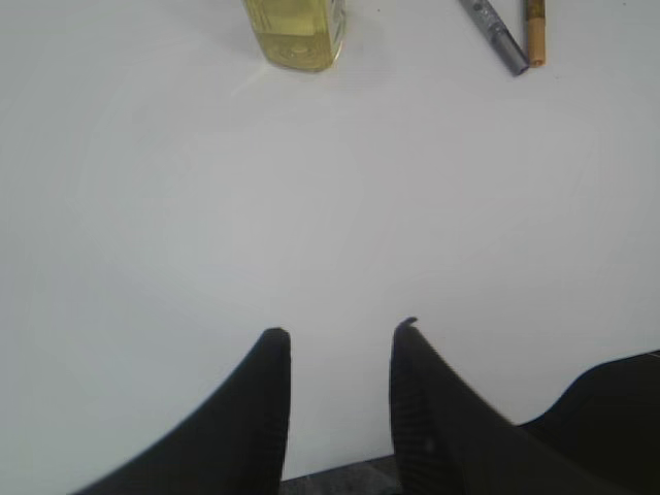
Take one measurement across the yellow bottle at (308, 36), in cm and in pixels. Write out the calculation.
Physical span ~ 6.5 cm
Edges: (255, 36), (343, 36)
Span in the image = 343 - 255 = 88 px
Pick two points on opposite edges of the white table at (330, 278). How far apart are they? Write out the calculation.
Physical span ~ 28.3 cm
Edges: (330, 70), (330, 466)
Span in the image = 466 - 70 = 396 px
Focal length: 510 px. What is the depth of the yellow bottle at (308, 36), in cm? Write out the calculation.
Depth = focal length * physical span / span in the image = 510 * 6.5 / 88 = 37.7 cm
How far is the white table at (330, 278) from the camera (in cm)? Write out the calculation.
Depth = focal length * physical span / span in the image = 510 * 28.3 / 396 = 36.4 cm
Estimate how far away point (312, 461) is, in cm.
34.1
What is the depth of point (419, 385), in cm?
9.0
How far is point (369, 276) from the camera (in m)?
0.359
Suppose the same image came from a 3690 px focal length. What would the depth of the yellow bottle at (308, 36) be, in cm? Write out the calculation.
Depth = focal length * physical span / span in the image = 3690 * 6.5 / 88 = 272.6 cm
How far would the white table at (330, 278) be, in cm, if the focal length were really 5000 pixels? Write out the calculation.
Depth = focal length * physical span / span in the image = 5000 * 28.3 / 396 = 357.3 cm
